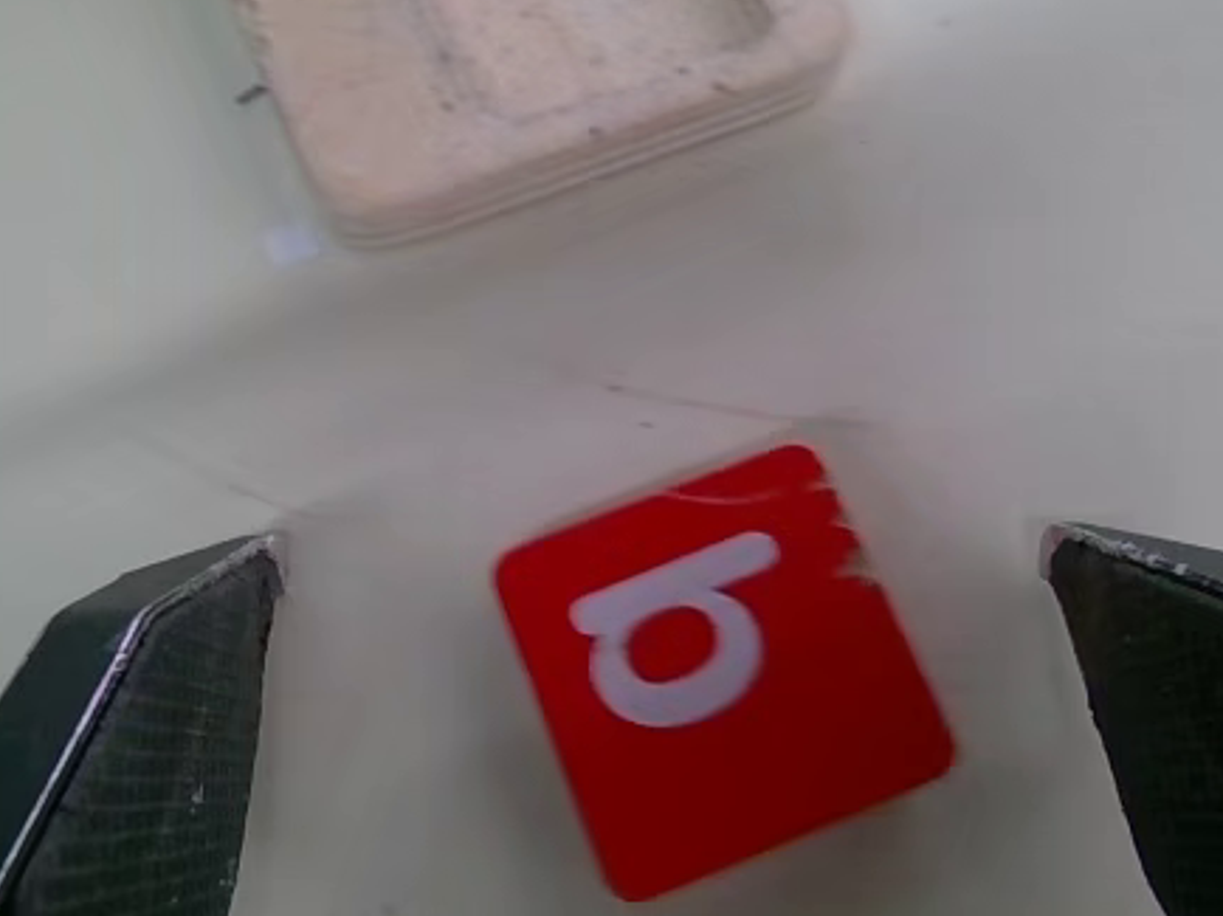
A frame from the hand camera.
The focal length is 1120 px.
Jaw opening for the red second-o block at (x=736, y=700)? About 31 millimeters.
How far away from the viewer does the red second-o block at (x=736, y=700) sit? That's 93 millimeters.
